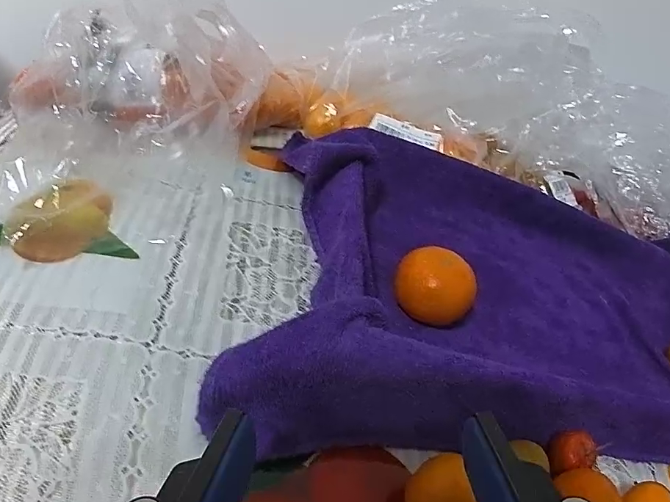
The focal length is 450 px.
Question: the depth at the purple towel at (572,324)? No need to be exact.
Answer: around 27 centimeters

Question: What's the camera depth reading for the smooth oval orange fruit at (433,278)? No need to be exact.
Answer: around 21 centimeters

Question: From the purple towel at (572,324), how far is the smooth oval orange fruit at (433,278)? No need to be exact.
Answer: around 12 centimeters

